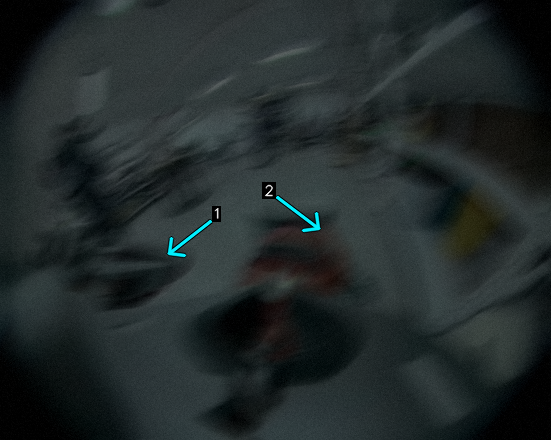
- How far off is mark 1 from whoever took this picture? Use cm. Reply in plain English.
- 13 centimetres from the camera.
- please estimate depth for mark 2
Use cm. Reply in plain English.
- Somewhere near 31 centimetres.
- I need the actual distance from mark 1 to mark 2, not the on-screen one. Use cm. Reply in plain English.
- That's roughly 29 centimetres.
